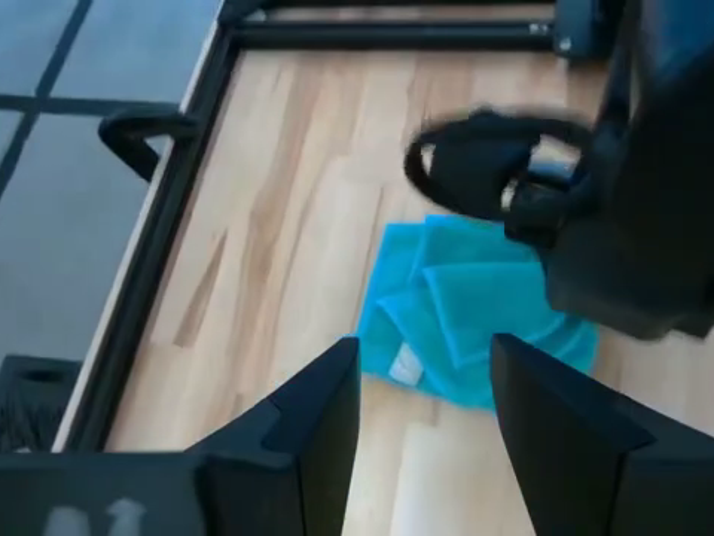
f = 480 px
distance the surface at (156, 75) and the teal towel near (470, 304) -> 67.9 inches
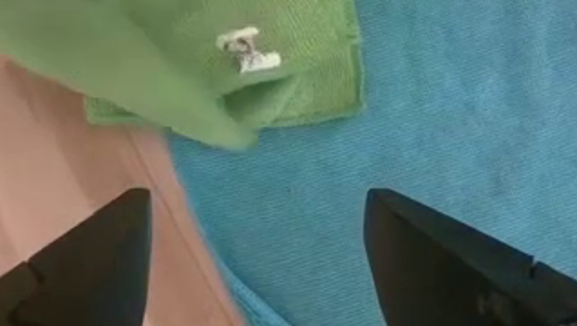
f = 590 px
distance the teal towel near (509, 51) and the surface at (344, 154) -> 3.9 inches
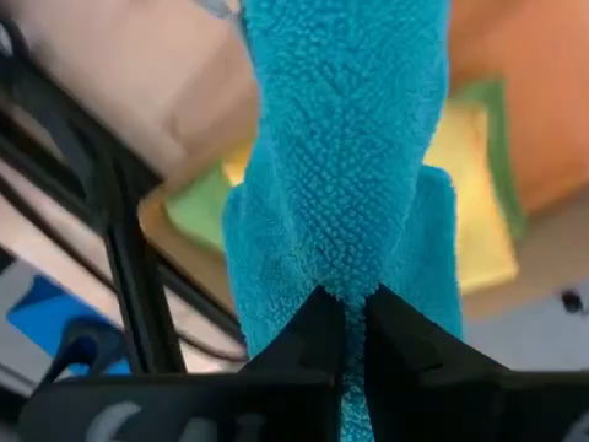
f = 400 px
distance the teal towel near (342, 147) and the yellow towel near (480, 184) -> 6.6 inches
